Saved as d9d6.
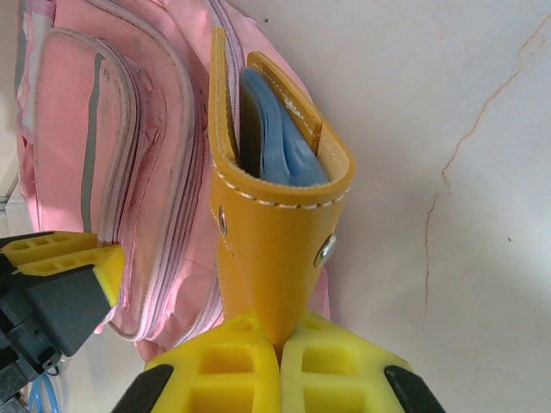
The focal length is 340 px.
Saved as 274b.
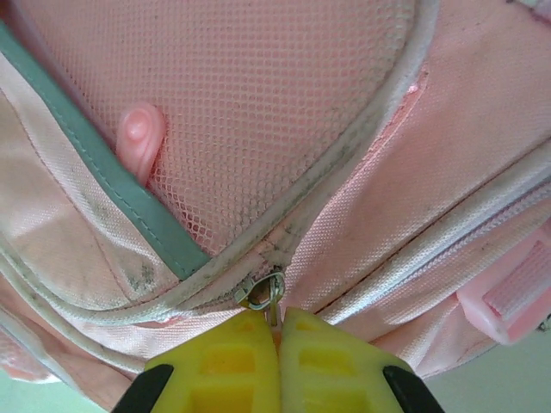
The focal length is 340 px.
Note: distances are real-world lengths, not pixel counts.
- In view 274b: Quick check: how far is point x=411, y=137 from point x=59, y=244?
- 13.2 cm
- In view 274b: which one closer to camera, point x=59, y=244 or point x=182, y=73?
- point x=182, y=73
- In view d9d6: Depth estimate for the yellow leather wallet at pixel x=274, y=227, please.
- 5.8 cm
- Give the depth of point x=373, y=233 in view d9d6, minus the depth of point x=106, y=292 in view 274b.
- 11.3 cm
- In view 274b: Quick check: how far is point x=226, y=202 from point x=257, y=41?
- 4.6 cm
